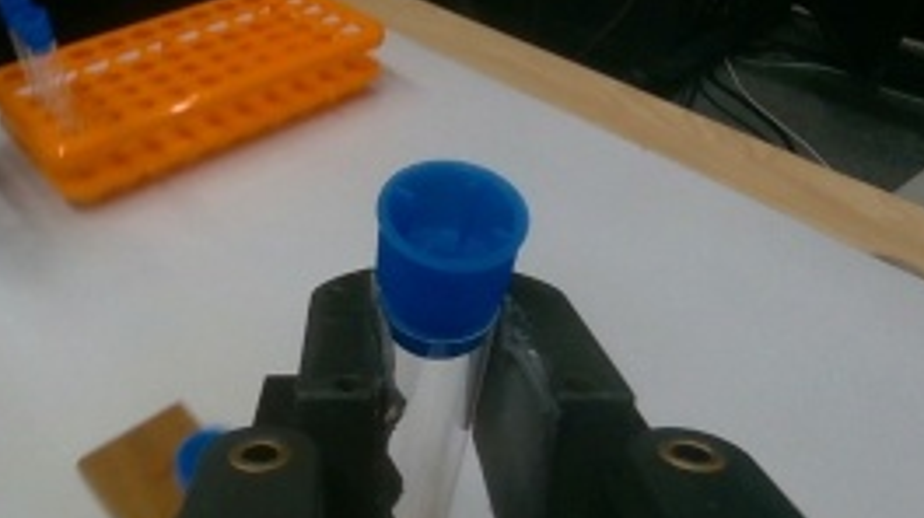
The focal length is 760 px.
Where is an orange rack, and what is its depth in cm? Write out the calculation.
Position in the image: (183, 82)
Opposite edges: (17, 145), (379, 24)
Size in the image = sqrt((379 - 17)^2 + (145 - 24)^2) = 382 px
Physical size ≈ 24.7 cm
Depth = focal length * physical size / size in the image = 760 * 24.7 / 382 = 49.1 cm
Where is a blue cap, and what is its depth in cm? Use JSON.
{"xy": [453, 211], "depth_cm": 7.3}
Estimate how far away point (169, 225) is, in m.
0.440
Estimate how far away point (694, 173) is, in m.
0.459
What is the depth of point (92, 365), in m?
0.362
